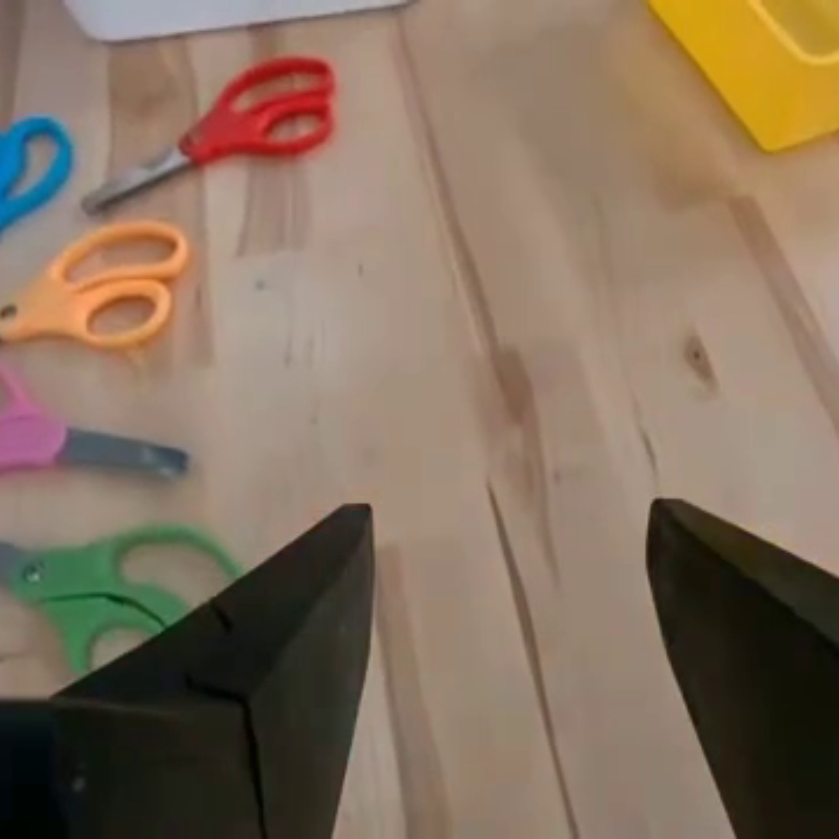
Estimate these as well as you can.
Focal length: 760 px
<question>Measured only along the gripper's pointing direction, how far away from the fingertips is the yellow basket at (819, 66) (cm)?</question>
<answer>Along where the gripper points, the separation between its tips and the yellow basket is 19.6 cm.</answer>
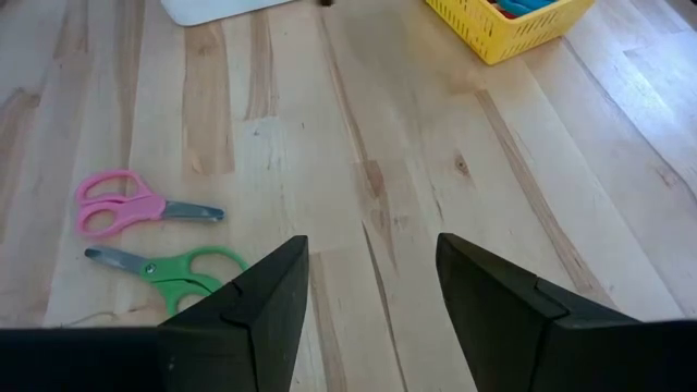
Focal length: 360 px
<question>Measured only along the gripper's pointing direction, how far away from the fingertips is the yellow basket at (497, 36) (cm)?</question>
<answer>Along where the gripper points, the separation between its tips and the yellow basket is 21.2 cm.</answer>
